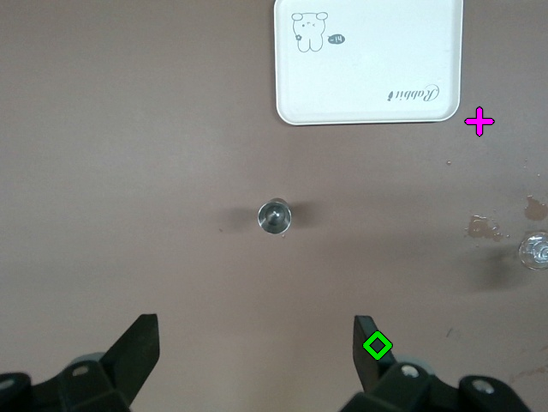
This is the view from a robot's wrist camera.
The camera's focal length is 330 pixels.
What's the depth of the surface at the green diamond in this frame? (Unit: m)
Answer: ~0.122 m.
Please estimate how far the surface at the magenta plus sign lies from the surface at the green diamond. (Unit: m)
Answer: ~0.578 m.
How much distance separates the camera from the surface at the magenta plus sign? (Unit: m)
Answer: ~0.566 m.
